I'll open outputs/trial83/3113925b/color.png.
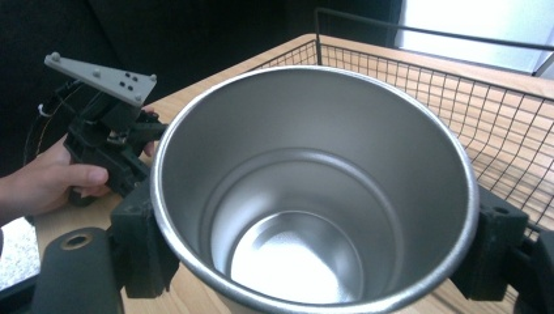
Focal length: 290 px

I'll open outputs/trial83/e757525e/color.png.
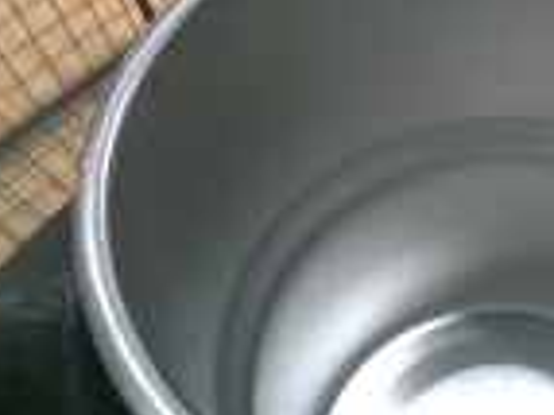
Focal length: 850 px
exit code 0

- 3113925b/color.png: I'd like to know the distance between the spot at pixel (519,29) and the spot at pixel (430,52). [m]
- 0.453 meters
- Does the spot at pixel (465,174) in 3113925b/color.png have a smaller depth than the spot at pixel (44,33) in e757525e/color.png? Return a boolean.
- true
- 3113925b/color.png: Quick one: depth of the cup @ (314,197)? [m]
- 0.135 meters
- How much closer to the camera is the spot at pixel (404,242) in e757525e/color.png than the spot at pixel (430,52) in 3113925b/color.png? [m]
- 1.696 meters
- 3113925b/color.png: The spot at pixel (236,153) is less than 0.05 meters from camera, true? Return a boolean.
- false
